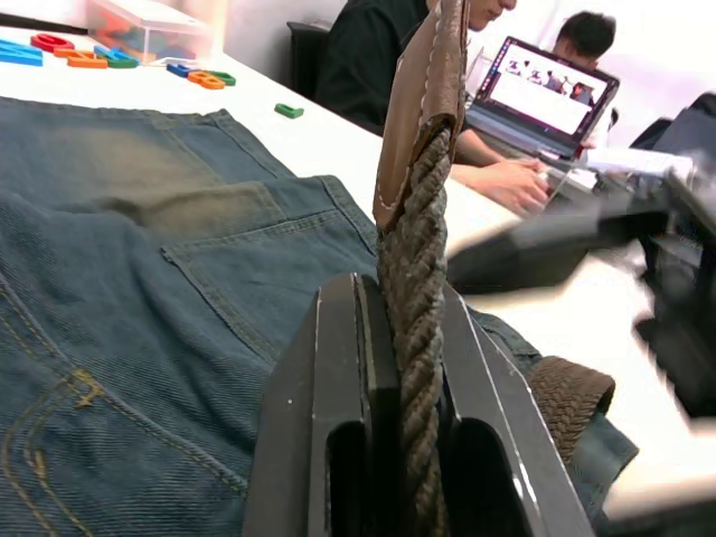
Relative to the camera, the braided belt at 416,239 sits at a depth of 0.06 m.
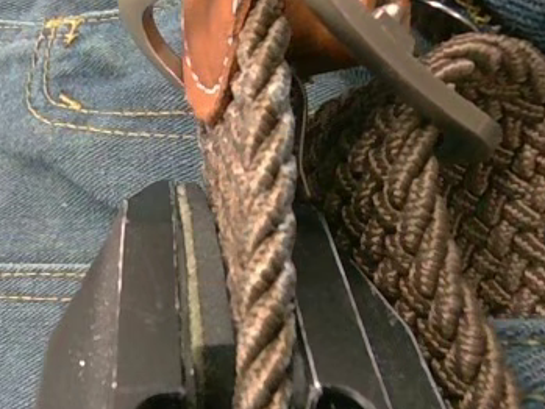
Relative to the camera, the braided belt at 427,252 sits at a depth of 0.07 m.
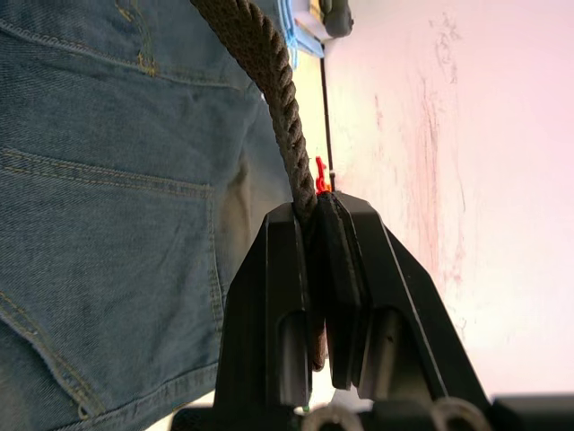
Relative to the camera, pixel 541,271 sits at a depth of 0.60 m.
